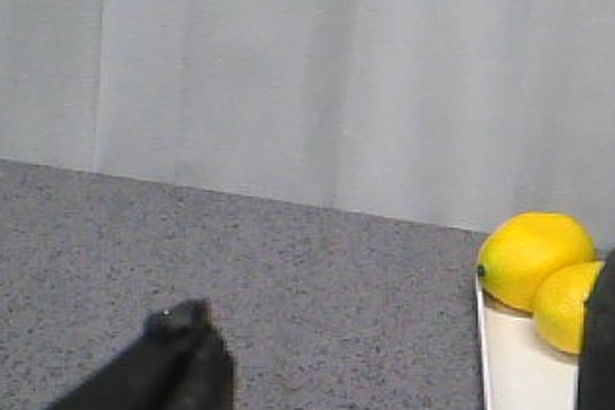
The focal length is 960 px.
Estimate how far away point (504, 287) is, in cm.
63.3
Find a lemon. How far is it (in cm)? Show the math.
Position in the image: (535, 244)
Edge pixels: (487, 289), (574, 220)
Size in the image = √((574 - 487)² + (289 - 220)²) = 111 px
Actual size ≈ 7.6 cm
Depth = focal length × actual size / size in the image = 960 × 7.6 / 111 = 65.7 cm
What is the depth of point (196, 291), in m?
0.615
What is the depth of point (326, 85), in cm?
73.0
